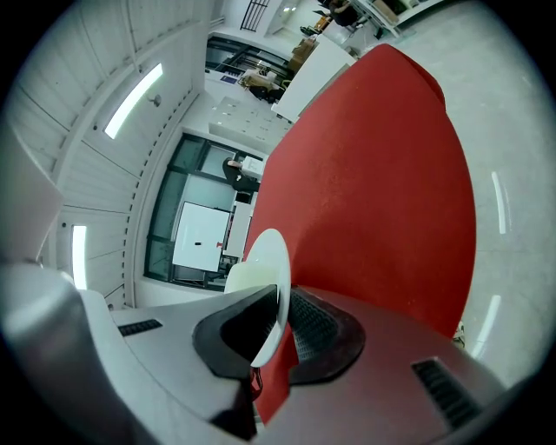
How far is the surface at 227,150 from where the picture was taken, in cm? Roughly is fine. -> ~293 centimeters
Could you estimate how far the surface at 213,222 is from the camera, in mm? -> ~2261 millimeters
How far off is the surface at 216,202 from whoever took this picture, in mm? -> ~2872 millimeters
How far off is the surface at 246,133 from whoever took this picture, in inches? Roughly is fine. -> ~94 inches
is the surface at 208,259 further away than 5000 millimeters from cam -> nope
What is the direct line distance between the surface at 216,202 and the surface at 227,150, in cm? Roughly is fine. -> ~136 centimeters
